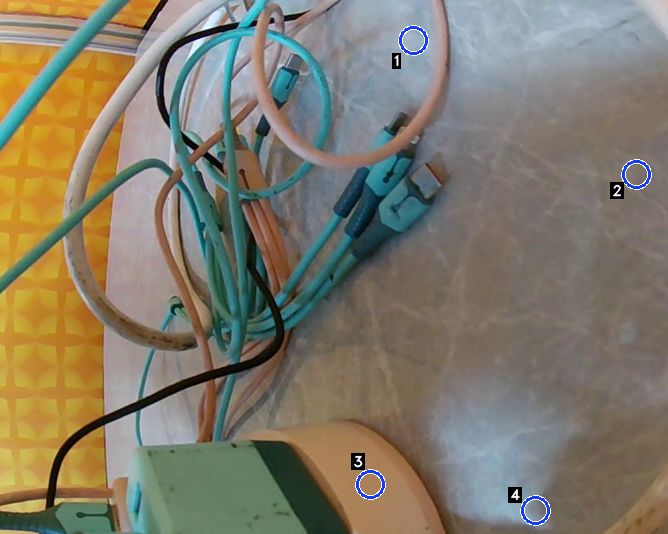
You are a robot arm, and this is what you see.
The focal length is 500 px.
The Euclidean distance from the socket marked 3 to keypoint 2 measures 10 cm.
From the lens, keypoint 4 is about 10 cm away.
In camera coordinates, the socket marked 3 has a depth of 12 cm.
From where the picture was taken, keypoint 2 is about 9 cm away.
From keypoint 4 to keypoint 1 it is 14 cm.
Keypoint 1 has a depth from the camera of 14 cm.
